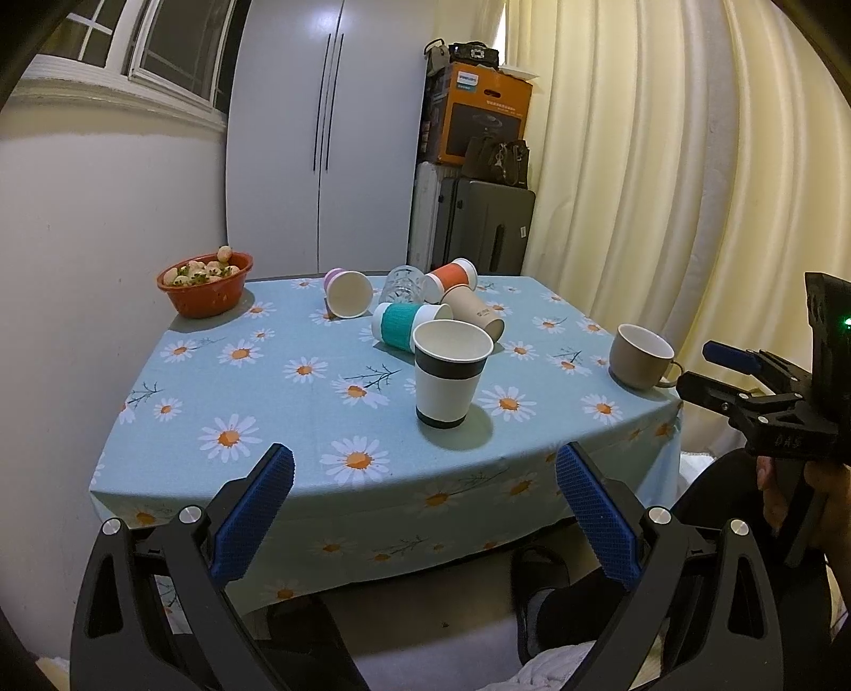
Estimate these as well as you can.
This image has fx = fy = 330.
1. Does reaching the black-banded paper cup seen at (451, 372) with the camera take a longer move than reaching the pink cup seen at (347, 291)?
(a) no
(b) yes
a
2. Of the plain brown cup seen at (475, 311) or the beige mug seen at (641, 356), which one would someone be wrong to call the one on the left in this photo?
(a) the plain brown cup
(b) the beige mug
b
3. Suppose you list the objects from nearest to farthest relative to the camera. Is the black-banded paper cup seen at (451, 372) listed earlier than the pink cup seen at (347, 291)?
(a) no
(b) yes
b
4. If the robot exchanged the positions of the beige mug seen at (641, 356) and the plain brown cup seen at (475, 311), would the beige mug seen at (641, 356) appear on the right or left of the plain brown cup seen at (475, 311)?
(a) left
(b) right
a
